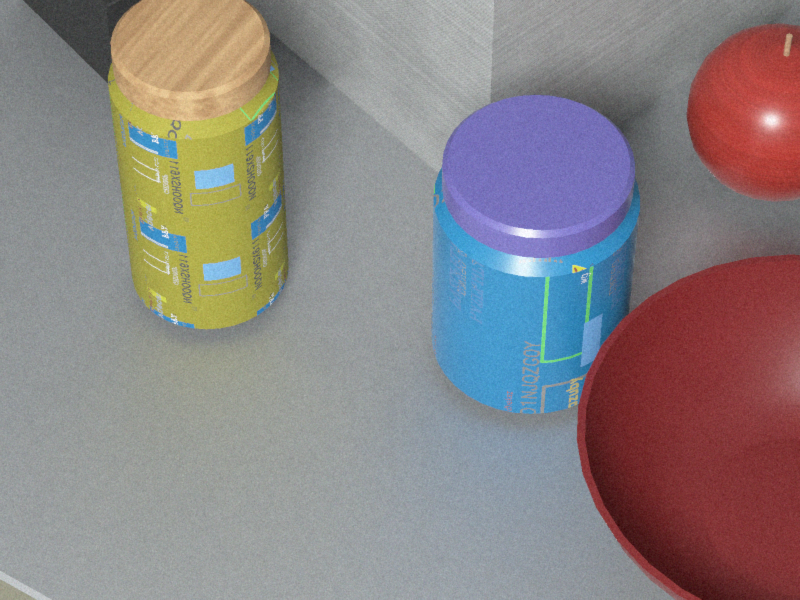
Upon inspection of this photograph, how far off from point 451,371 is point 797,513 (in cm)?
14.3

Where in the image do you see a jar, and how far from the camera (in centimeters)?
[531,250], 94.3 centimeters

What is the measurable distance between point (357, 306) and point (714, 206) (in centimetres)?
15.6

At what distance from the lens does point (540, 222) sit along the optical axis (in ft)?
3.08

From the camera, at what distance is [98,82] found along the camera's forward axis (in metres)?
1.13

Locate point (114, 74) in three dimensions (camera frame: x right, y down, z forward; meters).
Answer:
(-0.104, -0.082, 0.962)

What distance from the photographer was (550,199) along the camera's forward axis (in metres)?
0.95

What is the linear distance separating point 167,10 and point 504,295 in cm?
16.2

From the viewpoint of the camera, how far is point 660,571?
94.3 cm

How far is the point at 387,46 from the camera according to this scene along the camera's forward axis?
107.5 cm

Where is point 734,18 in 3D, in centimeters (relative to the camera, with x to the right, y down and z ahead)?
(14.3, -12.1, 113.0)

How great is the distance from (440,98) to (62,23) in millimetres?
183

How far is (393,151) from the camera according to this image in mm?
1107

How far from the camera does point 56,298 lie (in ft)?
3.47

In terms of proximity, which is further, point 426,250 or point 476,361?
point 426,250

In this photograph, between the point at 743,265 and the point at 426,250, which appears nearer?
the point at 743,265

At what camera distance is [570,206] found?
3.097 ft
